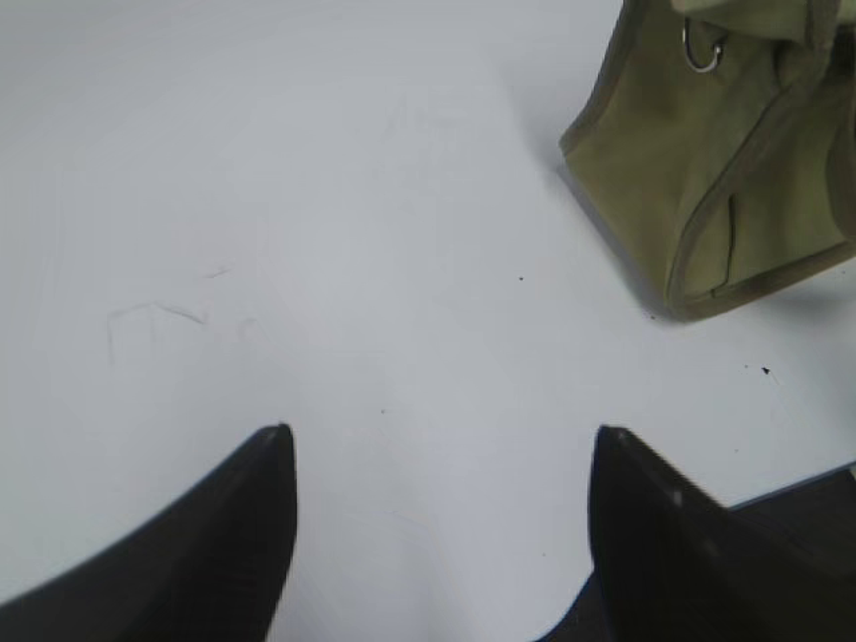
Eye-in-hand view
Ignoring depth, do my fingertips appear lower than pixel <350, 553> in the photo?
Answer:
No.
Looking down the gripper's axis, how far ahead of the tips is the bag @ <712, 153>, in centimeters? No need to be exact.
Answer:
Approx. 24 cm.
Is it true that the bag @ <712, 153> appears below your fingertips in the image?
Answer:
No.
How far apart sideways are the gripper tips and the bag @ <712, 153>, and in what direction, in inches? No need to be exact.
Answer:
6 in right.
